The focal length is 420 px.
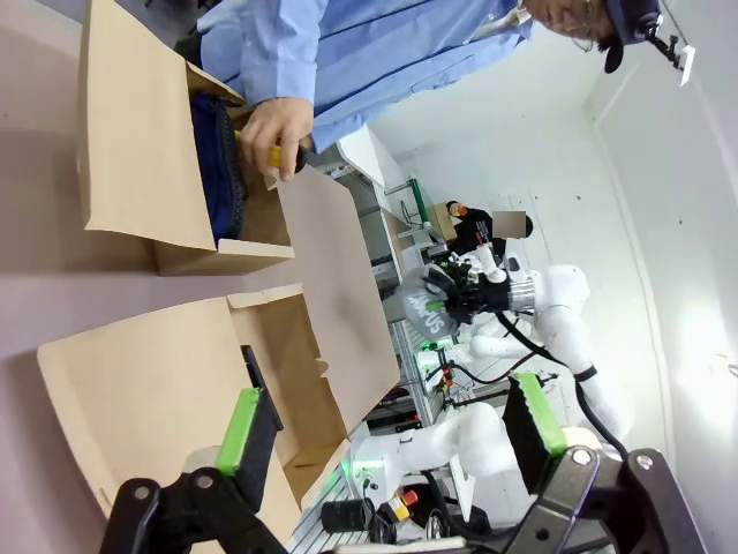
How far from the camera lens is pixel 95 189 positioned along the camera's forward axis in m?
0.22

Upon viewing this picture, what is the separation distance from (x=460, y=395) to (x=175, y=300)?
2.29 m

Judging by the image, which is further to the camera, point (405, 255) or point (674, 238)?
point (674, 238)

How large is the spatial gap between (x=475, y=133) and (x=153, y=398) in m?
3.59

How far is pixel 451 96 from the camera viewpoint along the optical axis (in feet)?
9.35

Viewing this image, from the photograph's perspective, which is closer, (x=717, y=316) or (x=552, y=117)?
(x=717, y=316)

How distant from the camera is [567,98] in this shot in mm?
3006

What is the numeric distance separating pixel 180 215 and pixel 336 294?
0.58m

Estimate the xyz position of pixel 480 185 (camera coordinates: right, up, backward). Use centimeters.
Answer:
(94.0, 82.5, -338.3)

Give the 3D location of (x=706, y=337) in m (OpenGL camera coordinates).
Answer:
(2.436, -0.393, -2.301)

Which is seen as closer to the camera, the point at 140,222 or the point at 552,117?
the point at 140,222

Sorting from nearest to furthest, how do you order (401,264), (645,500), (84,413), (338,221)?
(645,500) → (84,413) → (338,221) → (401,264)

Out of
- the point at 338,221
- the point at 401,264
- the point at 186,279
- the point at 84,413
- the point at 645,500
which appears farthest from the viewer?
the point at 401,264

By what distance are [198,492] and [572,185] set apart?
3694 mm

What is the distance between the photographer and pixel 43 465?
0.23 meters

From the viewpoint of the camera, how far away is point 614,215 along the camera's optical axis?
311.4 cm

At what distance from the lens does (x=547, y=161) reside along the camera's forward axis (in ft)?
10.69

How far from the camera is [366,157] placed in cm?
166.0

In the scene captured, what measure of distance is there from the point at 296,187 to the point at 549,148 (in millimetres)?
3085

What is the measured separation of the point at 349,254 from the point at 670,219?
8.860ft

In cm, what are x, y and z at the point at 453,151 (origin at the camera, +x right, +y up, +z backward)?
(73.2, 113.2, -344.1)

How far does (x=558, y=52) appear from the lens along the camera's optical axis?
2443mm

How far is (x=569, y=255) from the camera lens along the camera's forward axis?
10.515ft
